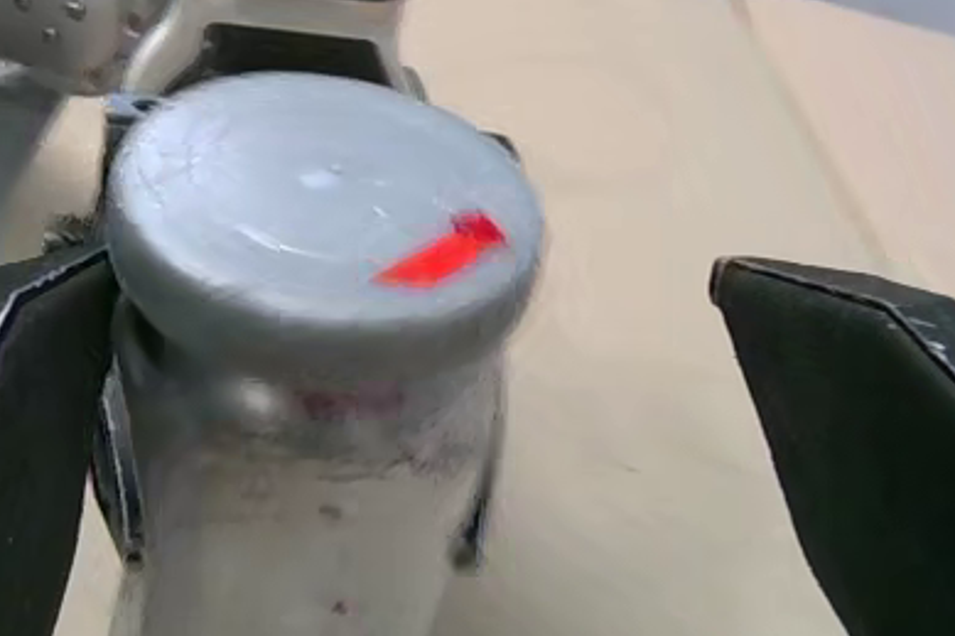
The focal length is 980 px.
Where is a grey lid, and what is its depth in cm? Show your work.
Pixel: (268, 195)
Opposite edges: (108, 211), (541, 241)
Size in pixels = sqrt((541 - 108)^2 + (241 - 211)^2) = 434 px
Actual size ≈ 4.2 cm
Distance = focal length * actual size / size in pixels = 980 * 4.2 / 434 = 9.5 cm
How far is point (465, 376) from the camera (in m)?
0.090
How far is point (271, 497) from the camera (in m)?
0.090
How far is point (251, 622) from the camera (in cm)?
10.0
